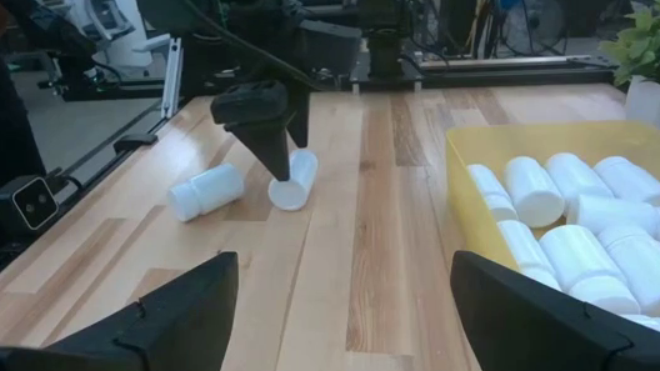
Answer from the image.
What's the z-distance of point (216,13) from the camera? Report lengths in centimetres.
about 28.6 centimeters
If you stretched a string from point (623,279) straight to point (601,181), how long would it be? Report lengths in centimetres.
about 13.4 centimeters
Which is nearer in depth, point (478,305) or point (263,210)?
point (478,305)
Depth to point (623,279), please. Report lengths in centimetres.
about 26.7 centimeters
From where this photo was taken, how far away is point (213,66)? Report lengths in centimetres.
about 77.7 centimeters
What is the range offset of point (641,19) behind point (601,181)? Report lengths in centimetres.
about 10.3 centimeters
